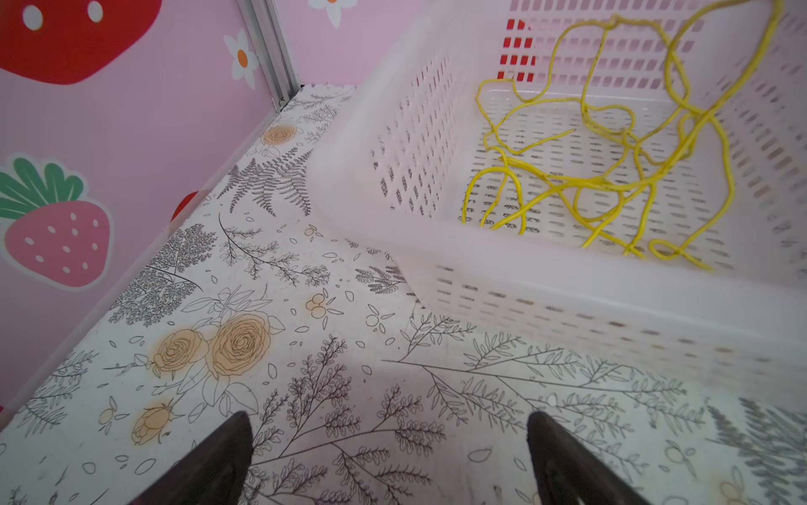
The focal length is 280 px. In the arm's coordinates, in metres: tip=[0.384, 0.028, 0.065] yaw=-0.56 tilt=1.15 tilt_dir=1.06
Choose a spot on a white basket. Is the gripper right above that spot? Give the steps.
White basket: pixel (716, 328)
Going straight down, the gripper lands at: (401, 455)
Gap right in the picture ≈ 0.070 m
Gap up in the picture ≈ 0.005 m
Picture right, in the arm's axes = (cos(yaw), sin(yaw)) = (cos(-0.56), sin(-0.56)) = (0.847, -0.531)
Picture up, in the arm's axes = (-sin(yaw), cos(yaw)) = (0.531, 0.847)
Move = gap right · picture right + gap up · picture up = 0.070 · (0.847, -0.531) + 0.005 · (0.531, 0.847) = (0.062, -0.033) m
New position = tip + move = (0.384, 0.028) + (0.062, -0.033) = (0.446, -0.005) m
Distance to move = √(0.062² + (-0.033)²) = 0.070 m
Lined up (within 0.02 m)? 0.070 ≥ 0.02, so no
